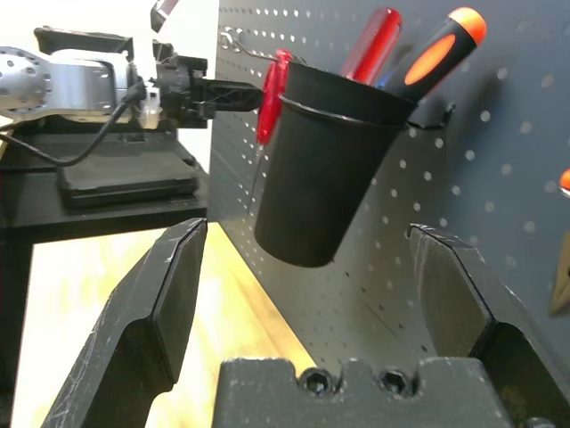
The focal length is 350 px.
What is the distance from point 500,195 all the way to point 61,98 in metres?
0.337

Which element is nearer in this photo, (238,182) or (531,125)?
(531,125)

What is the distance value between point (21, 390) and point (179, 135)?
1069 millimetres

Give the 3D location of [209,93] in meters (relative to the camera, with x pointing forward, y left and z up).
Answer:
(0.346, 0.068, 0.116)

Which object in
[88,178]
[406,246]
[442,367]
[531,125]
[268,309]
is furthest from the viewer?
[88,178]

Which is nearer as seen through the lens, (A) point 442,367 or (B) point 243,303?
(A) point 442,367

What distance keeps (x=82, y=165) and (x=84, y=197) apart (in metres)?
0.140

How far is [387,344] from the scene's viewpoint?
30.4cm

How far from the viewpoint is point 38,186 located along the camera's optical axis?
0.893m

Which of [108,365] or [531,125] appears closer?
[108,365]

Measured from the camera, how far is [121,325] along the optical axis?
76mm

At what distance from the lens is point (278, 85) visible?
33.8 cm

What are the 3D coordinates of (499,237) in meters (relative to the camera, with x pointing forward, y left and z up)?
(0.213, -0.134, -0.016)

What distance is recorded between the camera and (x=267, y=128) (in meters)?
0.358

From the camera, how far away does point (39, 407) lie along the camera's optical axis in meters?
0.315

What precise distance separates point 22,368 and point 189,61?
1.118ft

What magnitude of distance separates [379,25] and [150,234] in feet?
1.593

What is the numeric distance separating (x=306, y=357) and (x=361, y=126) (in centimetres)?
31.4

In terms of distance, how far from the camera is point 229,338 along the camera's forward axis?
42.4 cm

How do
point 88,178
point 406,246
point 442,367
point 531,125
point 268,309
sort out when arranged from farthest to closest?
point 88,178 > point 268,309 > point 406,246 > point 531,125 > point 442,367

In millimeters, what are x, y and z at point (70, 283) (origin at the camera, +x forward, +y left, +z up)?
(460, 274, -94)

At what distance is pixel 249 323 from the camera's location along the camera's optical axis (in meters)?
0.451

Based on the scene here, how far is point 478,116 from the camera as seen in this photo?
8.55 inches
